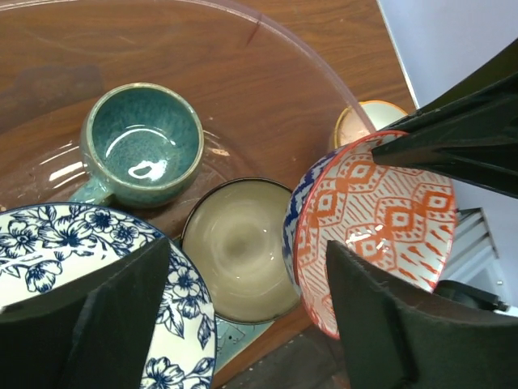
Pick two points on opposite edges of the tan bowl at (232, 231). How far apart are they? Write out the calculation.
Actual span ≈ 12.5 cm
Edge pixels: (233, 181), (244, 323)
Span in the image = √((244 - 233)² + (323 - 181)²) = 142 px
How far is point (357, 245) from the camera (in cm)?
21.3
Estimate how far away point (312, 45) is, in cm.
46.4
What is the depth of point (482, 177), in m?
0.16
